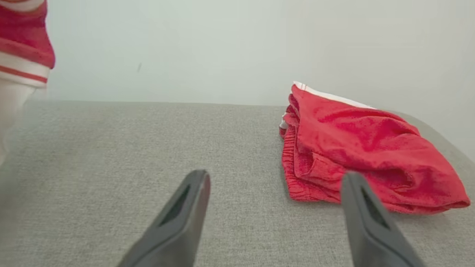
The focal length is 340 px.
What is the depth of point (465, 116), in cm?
74.8
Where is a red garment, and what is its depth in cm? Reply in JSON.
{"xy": [381, 137], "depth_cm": 33.2}
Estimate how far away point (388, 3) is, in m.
0.596
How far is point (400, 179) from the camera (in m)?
0.265
